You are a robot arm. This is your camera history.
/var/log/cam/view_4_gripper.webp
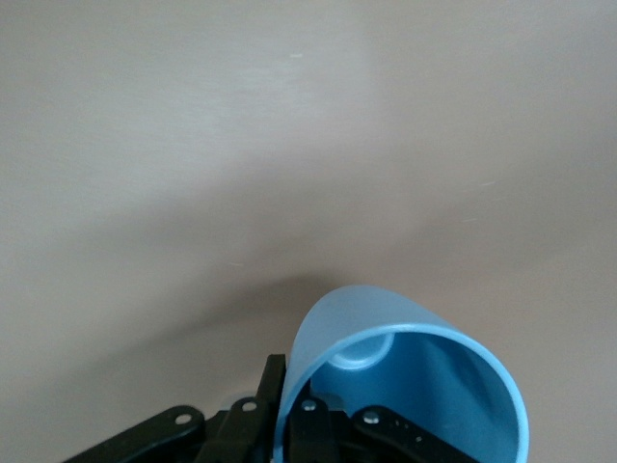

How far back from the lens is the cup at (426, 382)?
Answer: 191 millimetres
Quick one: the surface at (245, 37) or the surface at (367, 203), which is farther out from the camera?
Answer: the surface at (367, 203)
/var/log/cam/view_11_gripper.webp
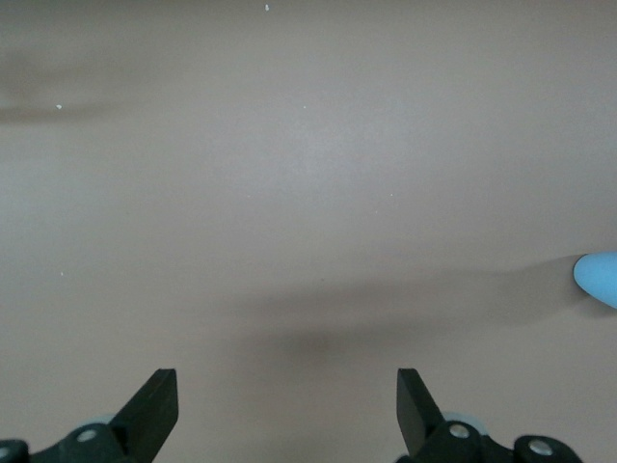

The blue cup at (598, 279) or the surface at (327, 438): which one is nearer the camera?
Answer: the blue cup at (598, 279)
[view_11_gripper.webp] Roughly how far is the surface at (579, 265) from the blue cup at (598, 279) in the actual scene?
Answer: 42 millimetres
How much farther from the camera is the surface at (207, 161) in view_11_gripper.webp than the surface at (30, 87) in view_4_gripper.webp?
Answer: 310 millimetres
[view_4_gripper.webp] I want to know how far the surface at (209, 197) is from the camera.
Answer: 256 millimetres
